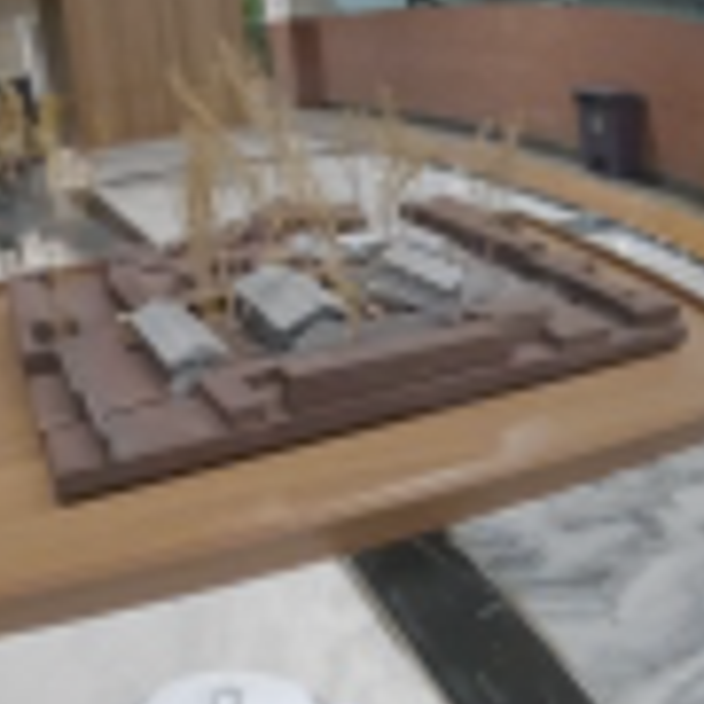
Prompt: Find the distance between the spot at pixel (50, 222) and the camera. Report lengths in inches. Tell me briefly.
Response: 25.6 inches from the camera.

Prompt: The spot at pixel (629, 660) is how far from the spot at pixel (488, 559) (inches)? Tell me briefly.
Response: 3.0 inches

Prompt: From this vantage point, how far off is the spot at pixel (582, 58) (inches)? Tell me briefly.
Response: Somewhere near 175.9 inches.

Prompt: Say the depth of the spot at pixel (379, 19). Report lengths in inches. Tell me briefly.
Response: Close to 241.9 inches.

